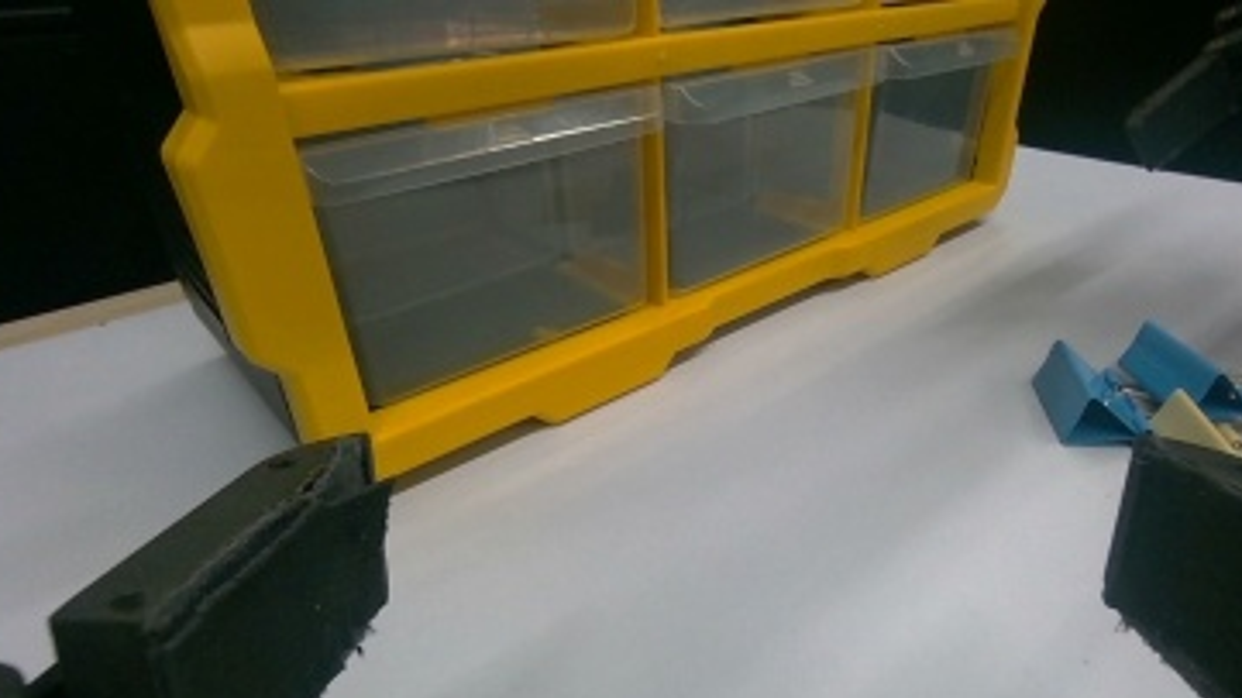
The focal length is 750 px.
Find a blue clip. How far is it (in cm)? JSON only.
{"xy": [1095, 417], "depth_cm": 25.7}
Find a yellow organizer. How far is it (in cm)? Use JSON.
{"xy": [514, 187], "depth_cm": 23.2}
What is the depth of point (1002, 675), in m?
0.179
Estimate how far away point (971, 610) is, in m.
0.196
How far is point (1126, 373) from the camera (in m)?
0.280
